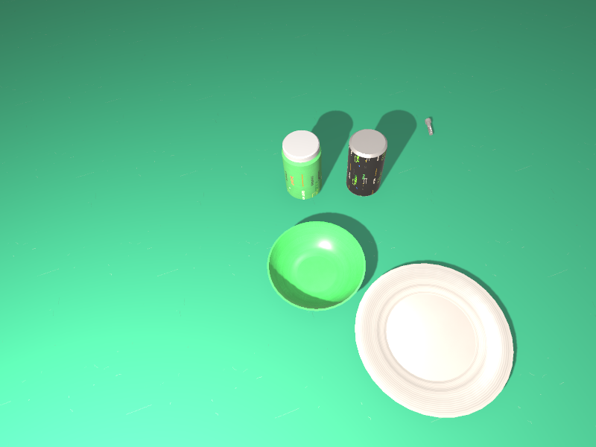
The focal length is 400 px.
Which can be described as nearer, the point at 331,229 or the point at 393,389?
the point at 393,389

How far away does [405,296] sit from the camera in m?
0.67

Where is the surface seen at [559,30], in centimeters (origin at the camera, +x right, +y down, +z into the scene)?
(65.3, -48.2, 100.1)

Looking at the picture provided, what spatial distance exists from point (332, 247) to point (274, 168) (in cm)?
22.3

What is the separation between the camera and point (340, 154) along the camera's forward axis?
837 mm

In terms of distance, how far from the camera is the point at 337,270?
699 millimetres

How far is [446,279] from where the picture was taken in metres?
0.67

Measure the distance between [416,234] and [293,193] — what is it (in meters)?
0.24

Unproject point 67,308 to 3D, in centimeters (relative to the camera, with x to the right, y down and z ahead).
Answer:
(-40.0, 14.7, 69.7)

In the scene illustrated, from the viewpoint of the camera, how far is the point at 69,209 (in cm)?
80.5

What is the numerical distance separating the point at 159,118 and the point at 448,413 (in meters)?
0.82

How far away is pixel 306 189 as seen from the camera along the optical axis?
75.1cm

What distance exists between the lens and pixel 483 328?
628 millimetres

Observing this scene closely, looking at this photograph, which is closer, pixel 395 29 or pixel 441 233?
pixel 441 233

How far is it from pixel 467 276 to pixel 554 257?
157 mm

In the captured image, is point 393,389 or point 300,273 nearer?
point 393,389

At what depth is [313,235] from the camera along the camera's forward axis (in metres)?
0.71
